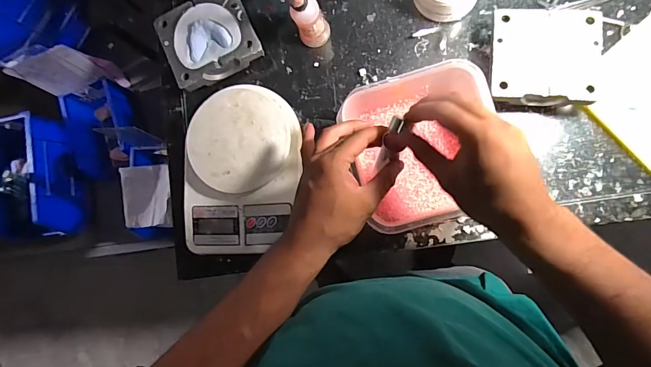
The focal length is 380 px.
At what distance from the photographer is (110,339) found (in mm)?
1445

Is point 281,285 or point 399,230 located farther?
point 399,230

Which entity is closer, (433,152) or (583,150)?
(433,152)

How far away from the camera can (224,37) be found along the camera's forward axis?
0.532 meters

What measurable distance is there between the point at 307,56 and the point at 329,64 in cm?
3.6

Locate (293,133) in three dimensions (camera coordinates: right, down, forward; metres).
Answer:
(-0.042, -0.069, 0.518)

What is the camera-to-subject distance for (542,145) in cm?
70.1

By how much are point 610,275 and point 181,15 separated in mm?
585

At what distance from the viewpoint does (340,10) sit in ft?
1.817

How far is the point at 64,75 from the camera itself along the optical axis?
69.3 cm

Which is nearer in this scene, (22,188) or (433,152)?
(433,152)

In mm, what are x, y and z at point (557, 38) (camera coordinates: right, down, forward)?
(289, -180, 454)

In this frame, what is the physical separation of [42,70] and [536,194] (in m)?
0.767

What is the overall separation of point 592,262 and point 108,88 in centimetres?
79.1

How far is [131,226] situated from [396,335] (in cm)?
59.6

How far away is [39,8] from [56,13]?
1.22 inches

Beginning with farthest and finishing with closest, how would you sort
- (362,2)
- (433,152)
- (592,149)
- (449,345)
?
1. (362,2)
2. (592,149)
3. (433,152)
4. (449,345)

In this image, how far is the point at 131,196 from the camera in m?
0.692

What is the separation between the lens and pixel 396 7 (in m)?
0.538

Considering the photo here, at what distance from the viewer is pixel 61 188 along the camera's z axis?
744 millimetres

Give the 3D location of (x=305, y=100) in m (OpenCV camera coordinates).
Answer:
(-0.028, -0.121, 0.551)

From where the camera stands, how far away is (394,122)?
361 mm

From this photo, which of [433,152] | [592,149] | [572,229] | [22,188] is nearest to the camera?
[572,229]
